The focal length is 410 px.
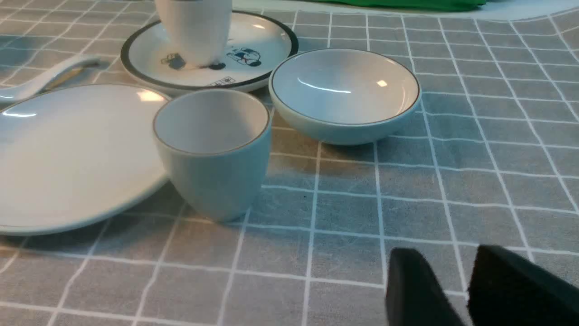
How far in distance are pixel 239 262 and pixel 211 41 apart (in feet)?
0.832

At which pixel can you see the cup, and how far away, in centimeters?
(212, 154), 22.9 centimeters

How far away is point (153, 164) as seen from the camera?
0.310 metres

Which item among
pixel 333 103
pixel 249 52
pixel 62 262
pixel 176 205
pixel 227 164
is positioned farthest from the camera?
pixel 249 52

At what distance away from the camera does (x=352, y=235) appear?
0.278 metres

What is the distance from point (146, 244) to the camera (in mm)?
271

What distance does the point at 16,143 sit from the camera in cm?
33.3

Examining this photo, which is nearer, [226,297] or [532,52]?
[226,297]

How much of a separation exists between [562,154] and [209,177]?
0.292 metres

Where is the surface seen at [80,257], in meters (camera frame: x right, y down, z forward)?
(-0.138, 0.055, 0.263)

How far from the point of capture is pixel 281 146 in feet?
1.132

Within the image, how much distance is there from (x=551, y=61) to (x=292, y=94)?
0.986ft

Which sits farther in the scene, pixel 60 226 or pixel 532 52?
pixel 532 52

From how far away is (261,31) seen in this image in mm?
489

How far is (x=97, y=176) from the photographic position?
30.7 cm

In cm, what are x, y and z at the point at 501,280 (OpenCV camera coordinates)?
(4.6, 2.5, 9.2)

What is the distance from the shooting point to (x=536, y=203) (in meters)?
0.302

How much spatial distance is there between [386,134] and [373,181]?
0.041m
